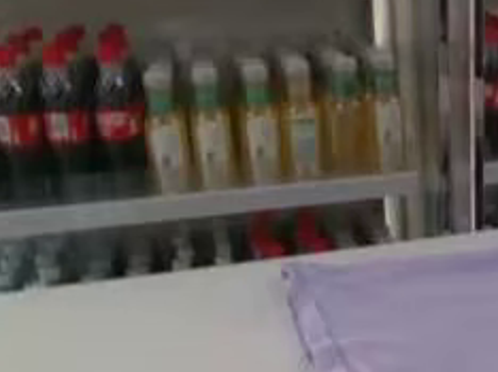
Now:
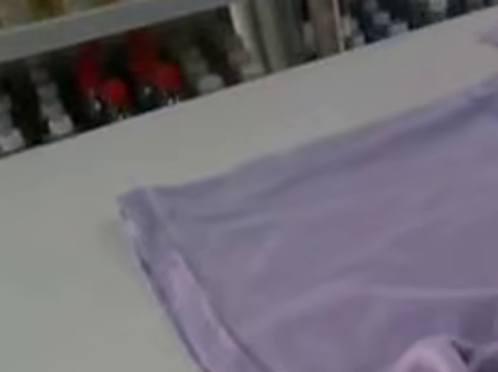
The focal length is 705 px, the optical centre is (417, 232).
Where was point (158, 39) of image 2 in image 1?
[320, 218]
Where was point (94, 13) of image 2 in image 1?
[275, 189]
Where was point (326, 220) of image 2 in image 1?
[416, 345]
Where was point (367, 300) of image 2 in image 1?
out of view
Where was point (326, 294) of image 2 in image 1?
out of view
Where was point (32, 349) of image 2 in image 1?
out of view
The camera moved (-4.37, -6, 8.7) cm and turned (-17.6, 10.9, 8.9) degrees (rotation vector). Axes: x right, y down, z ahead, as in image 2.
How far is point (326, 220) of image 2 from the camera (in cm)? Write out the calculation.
Same point in image 1: (416, 345)
Lens distortion: small
Corrected for the turn = (416, 345) rotated by (17.6, -10.9, -8.9) degrees = (281, 136)
Shift in y = 136 - 220 = -84 px
Pixels from centre = 136 - 232 = -96 px
Depth = (focal length × move down - pixels from centre × move ahead) / shift = (705 × (-6) - (-96) × 8.7) / (-84) = (-4230 - (-835.2)) / (-84) = -3394.8 / (-84) = 40.4 cm
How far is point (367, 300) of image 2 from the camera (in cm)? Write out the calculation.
Same point in image 1: out of view, so can't triangulate
Depth ≈ 35.6 cm
